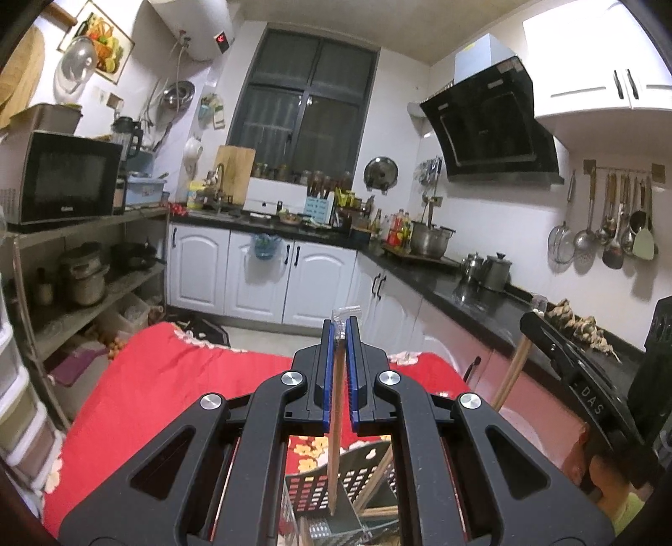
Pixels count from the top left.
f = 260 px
Q: If you measured straight from pixel [131, 346] to pixel [294, 146] with a ruler, what would you get?
A: About 81.2 in
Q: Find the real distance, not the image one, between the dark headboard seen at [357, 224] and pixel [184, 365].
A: I'd need a view that shows the dark headboard, and this one doesn't.
Q: Which of these two is further from the camera: the black perforated holder, pixel [235, 213]?
A: Pixel [235, 213]
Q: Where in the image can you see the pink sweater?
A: I don't see a pink sweater.
Q: Where in the image can you see a red flowered cloth?
A: [168, 378]
